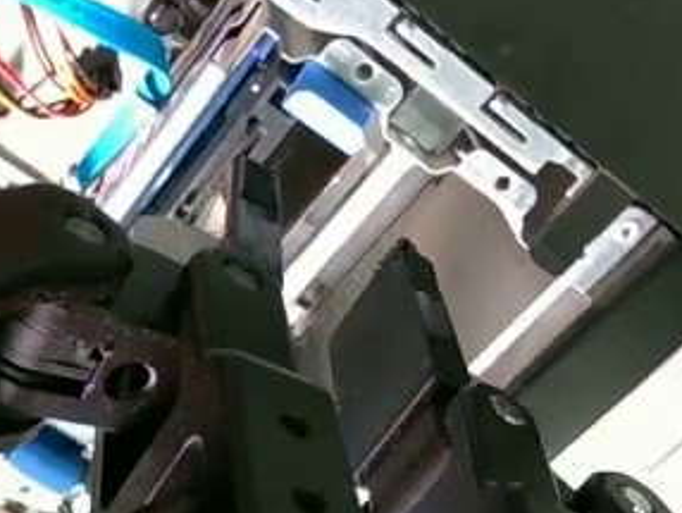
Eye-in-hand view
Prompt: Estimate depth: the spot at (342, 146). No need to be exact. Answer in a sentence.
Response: Relative to the camera, the spot at (342, 146) sits at a depth of 0.18 m.

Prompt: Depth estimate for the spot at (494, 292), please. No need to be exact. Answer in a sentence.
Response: From the lens, the spot at (494, 292) is about 0.25 m away.

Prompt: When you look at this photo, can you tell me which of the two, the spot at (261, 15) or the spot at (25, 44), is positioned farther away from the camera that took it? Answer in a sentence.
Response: Of the two, the spot at (261, 15) and the spot at (25, 44), the farther is the spot at (25, 44).

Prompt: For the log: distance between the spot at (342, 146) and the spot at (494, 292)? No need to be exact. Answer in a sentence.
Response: The real-world distance between the spot at (342, 146) and the spot at (494, 292) is approximately 0.08 m.

